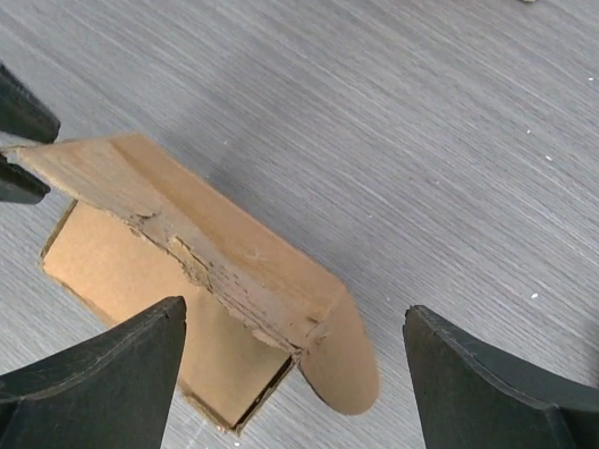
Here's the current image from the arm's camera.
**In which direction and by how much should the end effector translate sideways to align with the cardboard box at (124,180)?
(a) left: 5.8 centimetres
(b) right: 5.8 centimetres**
(a) left: 5.8 centimetres

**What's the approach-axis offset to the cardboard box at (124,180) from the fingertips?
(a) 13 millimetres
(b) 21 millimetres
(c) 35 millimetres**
(c) 35 millimetres

